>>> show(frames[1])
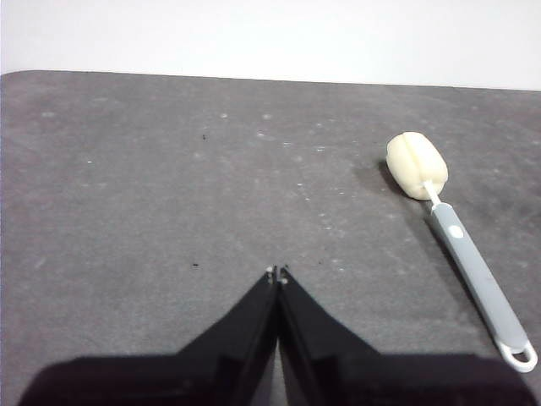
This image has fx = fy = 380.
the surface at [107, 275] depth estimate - 28 cm
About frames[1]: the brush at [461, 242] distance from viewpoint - 33 cm
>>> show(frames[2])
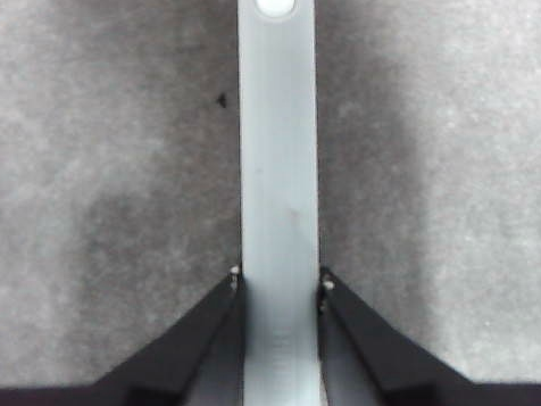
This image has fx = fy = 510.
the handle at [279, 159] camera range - 12 cm
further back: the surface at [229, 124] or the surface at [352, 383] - the surface at [229, 124]
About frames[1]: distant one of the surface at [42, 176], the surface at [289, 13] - the surface at [289, 13]
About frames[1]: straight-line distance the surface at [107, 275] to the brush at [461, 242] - 29 cm
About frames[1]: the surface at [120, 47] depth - 67 cm
